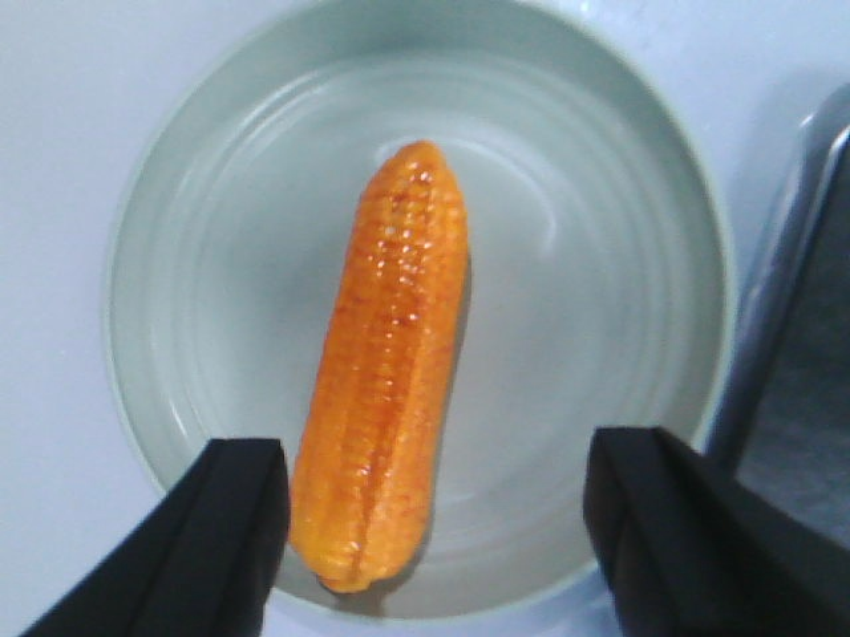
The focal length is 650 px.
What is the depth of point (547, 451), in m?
0.22
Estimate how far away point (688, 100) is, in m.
0.22
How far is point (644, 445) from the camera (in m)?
0.11
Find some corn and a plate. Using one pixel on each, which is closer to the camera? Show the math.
Corn: pixel (387, 385), depth ≈ 18.9 cm
Plate: pixel (571, 266), depth ≈ 21.9 cm
Comparison: 18.9 < 21.9
Closer to the camera: corn
